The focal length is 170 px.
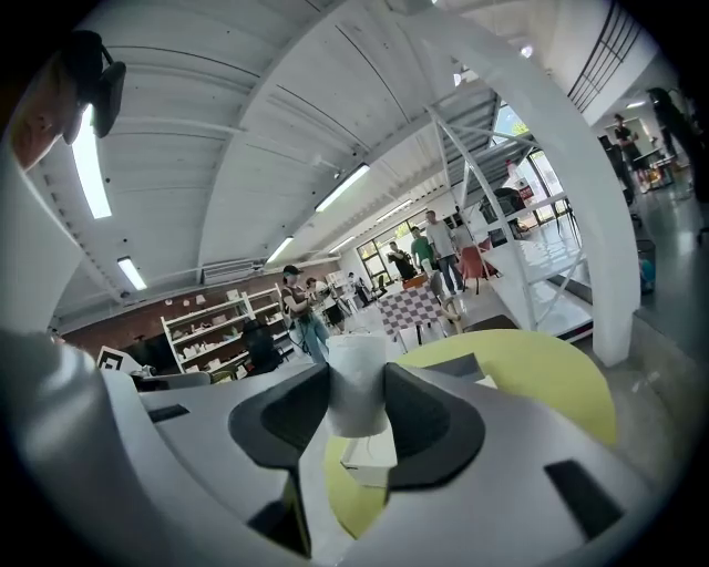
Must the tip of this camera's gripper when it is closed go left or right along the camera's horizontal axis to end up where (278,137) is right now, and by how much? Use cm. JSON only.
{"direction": "left", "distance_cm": 91.7}

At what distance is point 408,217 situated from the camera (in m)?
5.12

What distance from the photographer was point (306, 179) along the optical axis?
2517mm

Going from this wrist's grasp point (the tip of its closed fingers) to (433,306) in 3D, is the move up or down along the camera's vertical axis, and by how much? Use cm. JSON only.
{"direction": "down", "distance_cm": 19.6}

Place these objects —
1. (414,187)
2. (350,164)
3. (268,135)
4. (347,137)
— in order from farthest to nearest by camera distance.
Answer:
(414,187), (350,164), (347,137), (268,135)

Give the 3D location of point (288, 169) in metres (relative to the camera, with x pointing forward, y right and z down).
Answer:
(2.122, -1.017, -1.677)

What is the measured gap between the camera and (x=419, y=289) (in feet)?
5.51

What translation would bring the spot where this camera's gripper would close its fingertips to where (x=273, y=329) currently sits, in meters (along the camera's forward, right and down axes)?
(4.513, -2.504, 1.371)

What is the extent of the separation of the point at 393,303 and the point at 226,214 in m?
3.00

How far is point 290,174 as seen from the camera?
7.306ft

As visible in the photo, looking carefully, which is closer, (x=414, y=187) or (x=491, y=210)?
(x=491, y=210)

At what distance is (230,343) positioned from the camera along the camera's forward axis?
3.48 metres

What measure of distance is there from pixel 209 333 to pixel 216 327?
0.38m

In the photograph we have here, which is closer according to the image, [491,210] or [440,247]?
[491,210]

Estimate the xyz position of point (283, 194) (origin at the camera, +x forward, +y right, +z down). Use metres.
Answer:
(2.604, -1.294, -1.546)

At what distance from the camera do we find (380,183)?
11.904 feet

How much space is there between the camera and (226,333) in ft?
11.42

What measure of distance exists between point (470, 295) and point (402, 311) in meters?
1.90

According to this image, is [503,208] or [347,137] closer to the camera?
[503,208]

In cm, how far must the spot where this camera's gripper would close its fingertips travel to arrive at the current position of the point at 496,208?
116.0

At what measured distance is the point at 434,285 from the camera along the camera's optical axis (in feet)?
5.67

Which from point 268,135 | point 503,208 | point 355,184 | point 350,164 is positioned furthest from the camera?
point 355,184

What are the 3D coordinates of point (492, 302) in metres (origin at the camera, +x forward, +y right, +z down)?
(2.062, 2.001, 0.307)

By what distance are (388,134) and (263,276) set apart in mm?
4900

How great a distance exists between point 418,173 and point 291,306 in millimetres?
4243

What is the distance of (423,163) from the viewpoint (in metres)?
3.31

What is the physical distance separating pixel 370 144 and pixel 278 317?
15.271 feet
